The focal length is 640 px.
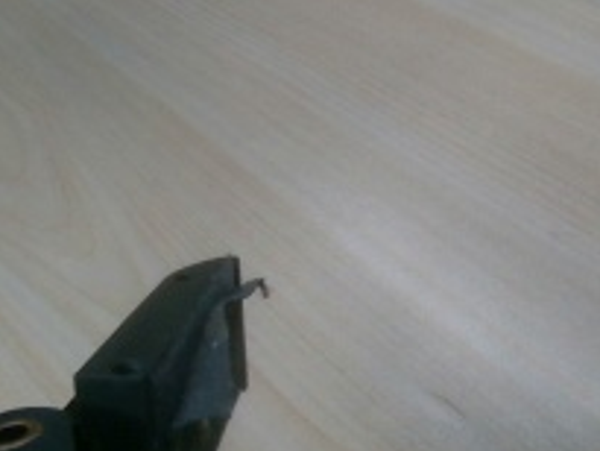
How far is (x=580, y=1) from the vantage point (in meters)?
0.19

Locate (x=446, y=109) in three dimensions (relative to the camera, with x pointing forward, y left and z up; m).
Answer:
(0.181, -0.042, 0.033)

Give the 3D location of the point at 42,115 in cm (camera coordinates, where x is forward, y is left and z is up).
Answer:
(22.8, 8.5, 3.7)

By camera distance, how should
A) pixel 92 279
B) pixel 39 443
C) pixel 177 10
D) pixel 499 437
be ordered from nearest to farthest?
pixel 39 443
pixel 499 437
pixel 92 279
pixel 177 10

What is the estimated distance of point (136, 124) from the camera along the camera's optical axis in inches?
8.37

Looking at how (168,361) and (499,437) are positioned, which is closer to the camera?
(168,361)

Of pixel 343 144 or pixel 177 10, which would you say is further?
pixel 177 10

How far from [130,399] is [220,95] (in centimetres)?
15.4

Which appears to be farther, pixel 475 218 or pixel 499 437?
pixel 475 218

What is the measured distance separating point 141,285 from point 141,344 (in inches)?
4.05

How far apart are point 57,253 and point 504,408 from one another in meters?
0.13

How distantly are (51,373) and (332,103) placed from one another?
10.7 cm

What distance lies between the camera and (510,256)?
0.15 meters

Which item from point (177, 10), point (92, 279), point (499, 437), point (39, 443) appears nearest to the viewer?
point (39, 443)

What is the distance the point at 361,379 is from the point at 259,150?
7.9 cm

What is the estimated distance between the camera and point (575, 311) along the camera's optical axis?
13.7 cm

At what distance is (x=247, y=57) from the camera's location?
0.712ft

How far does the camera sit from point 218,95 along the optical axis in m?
0.21

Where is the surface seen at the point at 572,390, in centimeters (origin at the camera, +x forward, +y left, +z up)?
(12.8, -5.8, -3.5)

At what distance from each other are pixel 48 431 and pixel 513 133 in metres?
0.14

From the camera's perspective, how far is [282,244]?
17.0 centimetres

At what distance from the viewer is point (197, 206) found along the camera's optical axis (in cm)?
18.6

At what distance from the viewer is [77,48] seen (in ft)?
0.80
